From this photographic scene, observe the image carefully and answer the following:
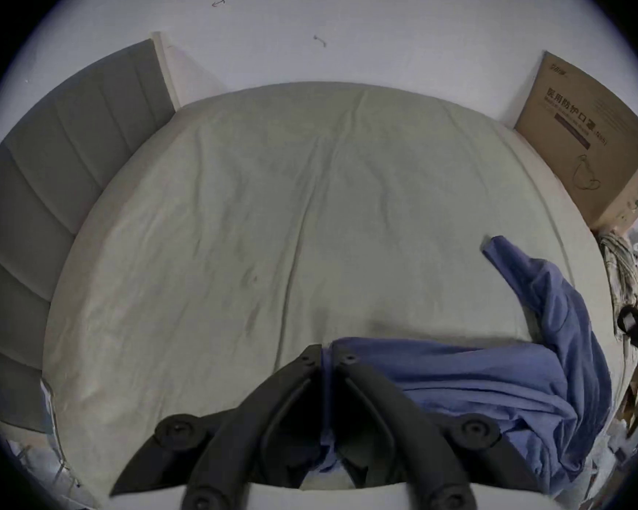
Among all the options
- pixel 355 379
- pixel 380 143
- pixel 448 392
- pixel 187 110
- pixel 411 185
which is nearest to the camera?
pixel 355 379

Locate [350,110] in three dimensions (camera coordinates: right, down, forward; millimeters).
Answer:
(70, -340, 409)

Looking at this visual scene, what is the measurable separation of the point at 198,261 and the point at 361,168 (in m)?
0.247

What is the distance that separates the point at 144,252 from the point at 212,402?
21.3 centimetres

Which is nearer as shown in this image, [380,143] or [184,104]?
[380,143]

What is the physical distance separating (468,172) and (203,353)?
0.468m

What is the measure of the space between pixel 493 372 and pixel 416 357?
0.093 metres

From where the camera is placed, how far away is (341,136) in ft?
1.098

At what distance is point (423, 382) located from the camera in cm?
14.3

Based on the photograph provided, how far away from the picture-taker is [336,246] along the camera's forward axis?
21.5cm

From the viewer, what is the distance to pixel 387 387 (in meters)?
0.066

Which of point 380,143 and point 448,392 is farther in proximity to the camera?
point 380,143

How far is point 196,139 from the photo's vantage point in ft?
1.219

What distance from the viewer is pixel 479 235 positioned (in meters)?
0.224

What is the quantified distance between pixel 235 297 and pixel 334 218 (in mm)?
137

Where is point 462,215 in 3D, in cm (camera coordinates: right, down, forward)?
(19.9, -5.7, 24.1)

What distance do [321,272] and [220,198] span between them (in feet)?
0.574

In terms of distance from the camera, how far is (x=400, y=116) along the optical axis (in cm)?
40.3

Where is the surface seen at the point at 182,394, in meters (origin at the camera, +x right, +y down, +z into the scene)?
(-0.129, 0.128, 0.138)

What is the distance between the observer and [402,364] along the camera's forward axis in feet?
0.483

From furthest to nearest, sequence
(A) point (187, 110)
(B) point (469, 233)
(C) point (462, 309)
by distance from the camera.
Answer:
(A) point (187, 110) → (B) point (469, 233) → (C) point (462, 309)

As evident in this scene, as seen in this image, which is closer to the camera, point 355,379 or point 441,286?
point 355,379

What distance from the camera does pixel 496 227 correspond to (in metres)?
0.233
